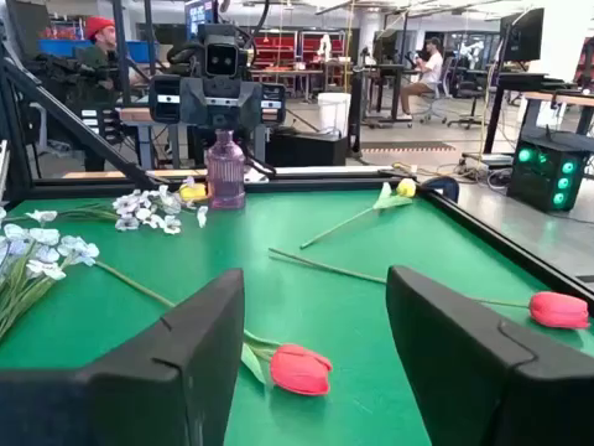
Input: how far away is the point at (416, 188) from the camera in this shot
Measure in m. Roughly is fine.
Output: 0.77 meters
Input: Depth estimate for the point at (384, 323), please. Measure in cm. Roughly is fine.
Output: 39 centimeters
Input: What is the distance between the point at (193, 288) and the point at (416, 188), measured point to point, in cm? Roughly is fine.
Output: 49 centimeters
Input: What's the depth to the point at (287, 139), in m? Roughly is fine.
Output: 2.76 meters
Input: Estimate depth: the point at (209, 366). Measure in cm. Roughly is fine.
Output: 7 centimeters
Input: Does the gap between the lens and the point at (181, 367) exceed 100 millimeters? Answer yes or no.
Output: no
